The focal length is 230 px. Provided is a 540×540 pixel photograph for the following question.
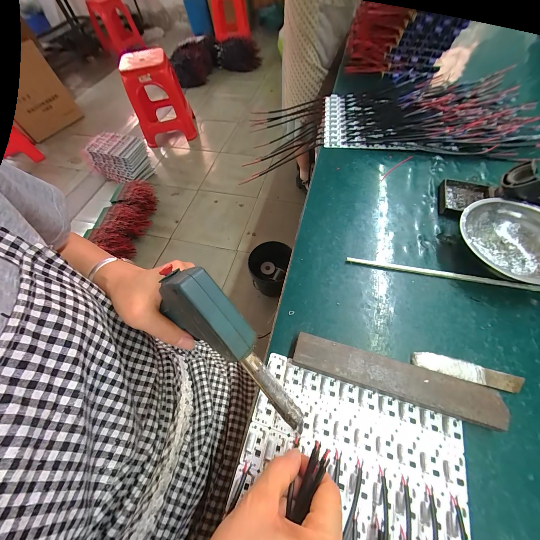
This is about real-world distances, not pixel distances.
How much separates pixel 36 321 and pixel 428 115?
1.977 feet

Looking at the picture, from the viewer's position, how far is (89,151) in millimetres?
1259

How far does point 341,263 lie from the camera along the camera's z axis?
32.0 cm

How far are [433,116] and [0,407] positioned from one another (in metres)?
0.633

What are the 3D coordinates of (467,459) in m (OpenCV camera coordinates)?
(0.182, 0.175, 0.211)

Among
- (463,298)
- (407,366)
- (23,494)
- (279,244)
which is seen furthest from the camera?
(279,244)

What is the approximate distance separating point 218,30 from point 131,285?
2.603 m

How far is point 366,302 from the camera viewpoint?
289 millimetres

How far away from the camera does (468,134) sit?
15.68 inches

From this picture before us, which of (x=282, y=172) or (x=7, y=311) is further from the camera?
(x=282, y=172)

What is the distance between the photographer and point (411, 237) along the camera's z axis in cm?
33.3

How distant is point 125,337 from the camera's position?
0.811ft

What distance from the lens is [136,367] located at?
248mm

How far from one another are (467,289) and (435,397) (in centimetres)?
15.0

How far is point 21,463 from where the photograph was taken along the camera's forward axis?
0.422 feet

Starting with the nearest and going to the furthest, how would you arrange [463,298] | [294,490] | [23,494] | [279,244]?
[23,494]
[294,490]
[463,298]
[279,244]

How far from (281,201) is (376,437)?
1186 millimetres

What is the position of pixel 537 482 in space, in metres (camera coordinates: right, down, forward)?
(0.233, 0.186, 0.199)

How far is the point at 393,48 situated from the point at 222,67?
1963 mm

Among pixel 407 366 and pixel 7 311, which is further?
pixel 407 366

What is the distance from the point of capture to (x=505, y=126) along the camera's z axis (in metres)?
0.402

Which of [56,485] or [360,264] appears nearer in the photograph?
[56,485]

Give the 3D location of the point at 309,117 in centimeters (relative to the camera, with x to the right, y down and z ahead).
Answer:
(8.8, -34.1, 51.1)
